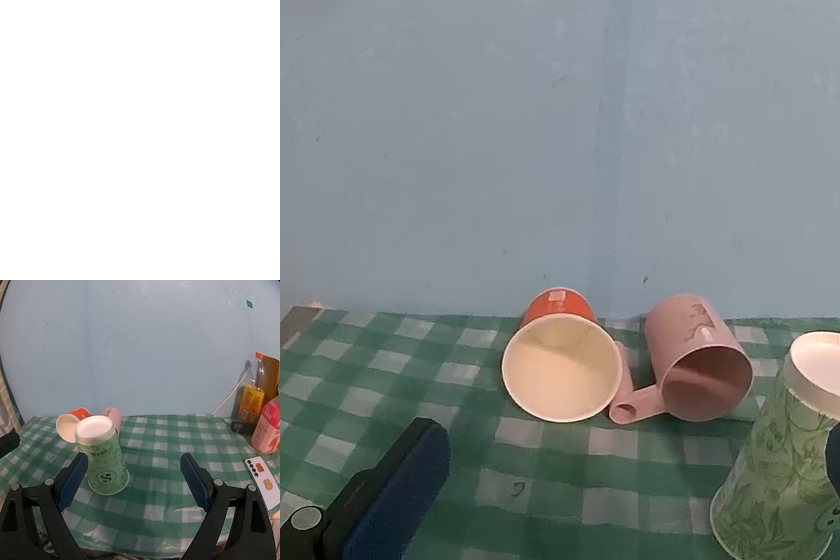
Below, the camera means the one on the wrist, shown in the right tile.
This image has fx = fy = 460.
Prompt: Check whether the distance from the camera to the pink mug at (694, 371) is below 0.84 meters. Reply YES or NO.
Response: YES

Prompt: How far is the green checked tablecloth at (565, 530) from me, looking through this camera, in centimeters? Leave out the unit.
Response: 25.0

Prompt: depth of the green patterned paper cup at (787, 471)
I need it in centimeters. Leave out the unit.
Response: 18.9

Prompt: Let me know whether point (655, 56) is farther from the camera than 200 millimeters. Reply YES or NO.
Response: YES

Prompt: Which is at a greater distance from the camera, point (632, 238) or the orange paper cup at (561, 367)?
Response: point (632, 238)

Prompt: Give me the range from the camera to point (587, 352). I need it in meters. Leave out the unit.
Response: 0.361

